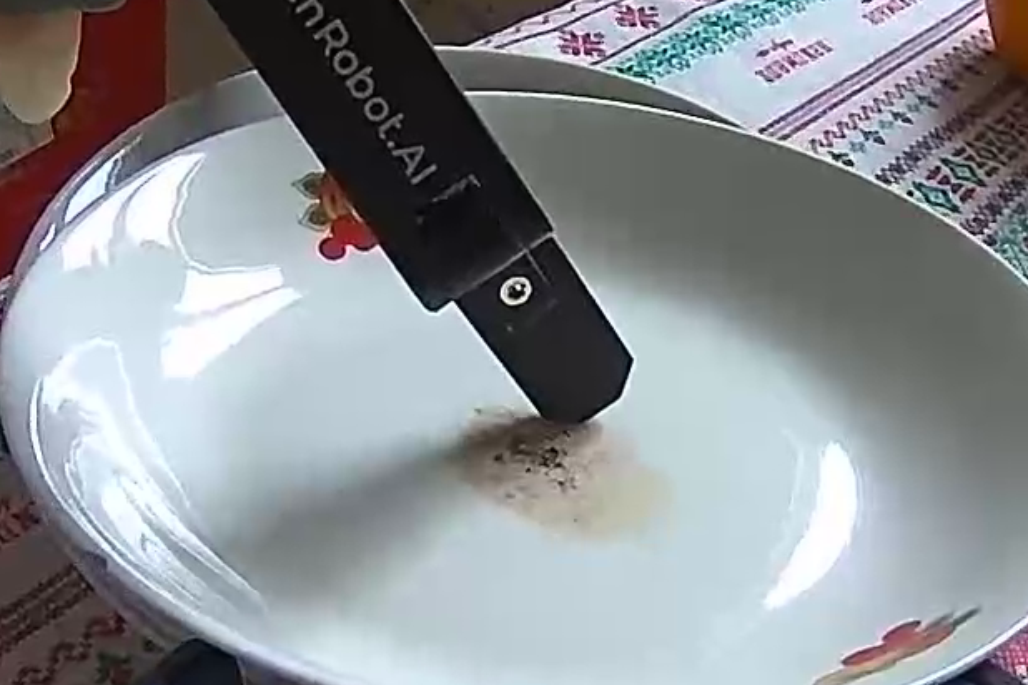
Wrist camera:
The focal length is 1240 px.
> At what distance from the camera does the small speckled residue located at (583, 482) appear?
17.8 centimeters
